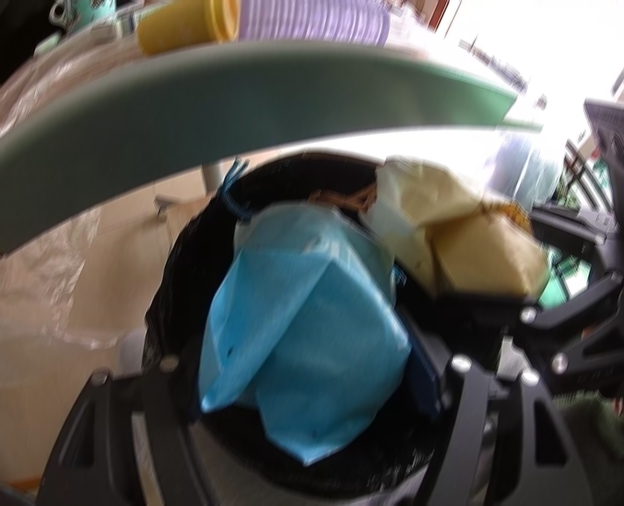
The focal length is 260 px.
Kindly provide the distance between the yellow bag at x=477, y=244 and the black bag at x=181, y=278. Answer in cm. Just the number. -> 15.8
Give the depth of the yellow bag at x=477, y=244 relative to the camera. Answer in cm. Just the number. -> 10.6
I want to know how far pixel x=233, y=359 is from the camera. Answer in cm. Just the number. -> 7.2
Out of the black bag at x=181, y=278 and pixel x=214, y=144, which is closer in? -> pixel x=214, y=144
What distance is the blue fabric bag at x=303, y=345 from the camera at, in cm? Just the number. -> 8.0
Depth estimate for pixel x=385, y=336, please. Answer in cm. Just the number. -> 8.0
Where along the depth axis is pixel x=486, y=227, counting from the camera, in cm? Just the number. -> 10.7
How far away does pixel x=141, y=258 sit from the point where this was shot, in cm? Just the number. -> 76.6
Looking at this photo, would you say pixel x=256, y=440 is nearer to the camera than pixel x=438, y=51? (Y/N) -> Y
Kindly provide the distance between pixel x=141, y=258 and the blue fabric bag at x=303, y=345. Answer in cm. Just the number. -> 90.2
